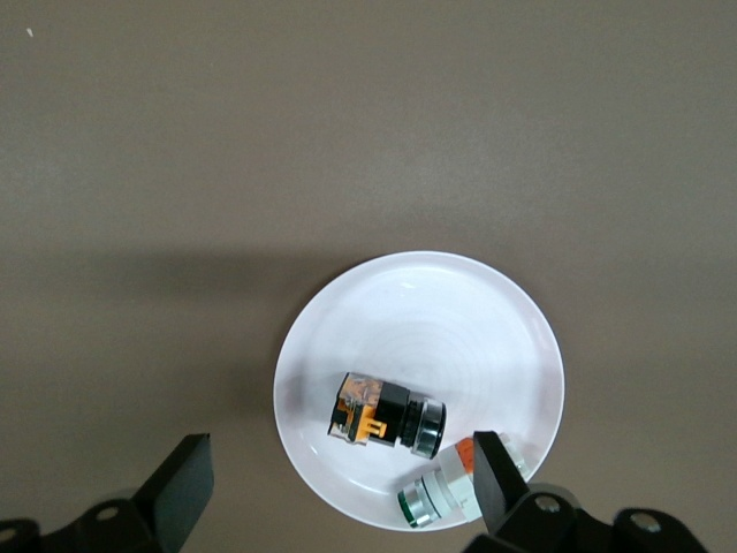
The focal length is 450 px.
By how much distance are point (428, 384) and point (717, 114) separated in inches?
10.03

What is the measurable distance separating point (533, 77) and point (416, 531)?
301 mm

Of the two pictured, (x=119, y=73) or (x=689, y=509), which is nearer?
(x=119, y=73)

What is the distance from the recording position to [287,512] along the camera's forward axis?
0.31 metres

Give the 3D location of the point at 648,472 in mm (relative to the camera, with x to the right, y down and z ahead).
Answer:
(197, 138, 312)

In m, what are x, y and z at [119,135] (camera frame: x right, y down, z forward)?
(-0.155, -0.088, 0.273)

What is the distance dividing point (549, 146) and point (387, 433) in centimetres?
20.5

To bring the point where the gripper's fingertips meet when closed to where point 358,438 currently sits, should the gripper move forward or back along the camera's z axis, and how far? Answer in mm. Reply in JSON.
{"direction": "forward", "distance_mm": 100}

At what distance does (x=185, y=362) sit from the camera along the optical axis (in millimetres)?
292

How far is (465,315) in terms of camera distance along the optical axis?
0.944ft

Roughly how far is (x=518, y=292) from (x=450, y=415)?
0.307ft

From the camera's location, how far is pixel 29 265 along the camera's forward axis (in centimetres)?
28.0

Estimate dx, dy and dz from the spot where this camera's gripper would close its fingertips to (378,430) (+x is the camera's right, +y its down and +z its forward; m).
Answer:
(0.015, 0.030, 0.098)

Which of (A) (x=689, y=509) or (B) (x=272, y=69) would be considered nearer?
(B) (x=272, y=69)

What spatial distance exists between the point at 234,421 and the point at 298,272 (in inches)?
4.33

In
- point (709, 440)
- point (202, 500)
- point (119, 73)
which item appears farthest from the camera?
point (709, 440)

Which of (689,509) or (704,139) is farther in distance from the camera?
(689,509)

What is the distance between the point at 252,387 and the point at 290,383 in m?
0.03

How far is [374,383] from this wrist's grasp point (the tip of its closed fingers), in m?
0.12

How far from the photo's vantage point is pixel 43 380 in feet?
0.95

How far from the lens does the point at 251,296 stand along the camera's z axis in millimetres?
288

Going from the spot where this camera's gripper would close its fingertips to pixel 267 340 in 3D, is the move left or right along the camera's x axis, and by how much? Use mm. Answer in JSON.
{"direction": "left", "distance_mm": 57}

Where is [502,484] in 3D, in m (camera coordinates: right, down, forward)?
(0.034, 0.053, 0.115)

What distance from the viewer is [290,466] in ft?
0.99

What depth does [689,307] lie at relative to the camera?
29.9 centimetres

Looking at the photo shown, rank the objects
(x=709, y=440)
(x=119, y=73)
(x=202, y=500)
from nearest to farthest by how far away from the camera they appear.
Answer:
(x=202, y=500), (x=119, y=73), (x=709, y=440)

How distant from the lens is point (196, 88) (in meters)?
0.27
